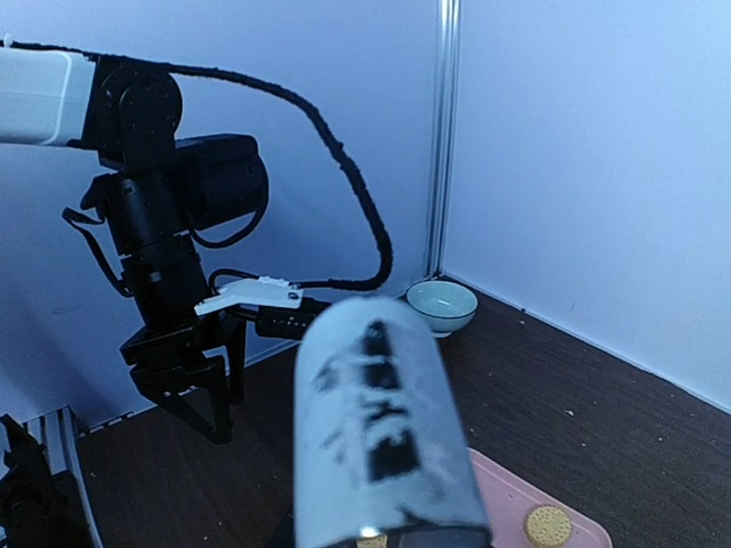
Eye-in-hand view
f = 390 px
the spot at (647,525) range from camera (millimetres):
276
less depth (the spot at (75,38) vs the spot at (71,83)):
spot at (71,83)
distance camera to the spot at (636,175) (millimetres):
468
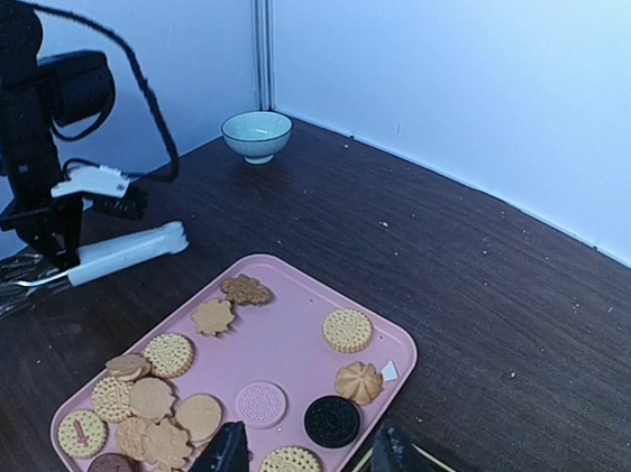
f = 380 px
the spot at (575,276) range from camera (millimetres):
434
less depth (the spot at (95,395) vs the spot at (281,156)):
spot at (95,395)
distance camera to the spot at (208,27) (millimetres):
598
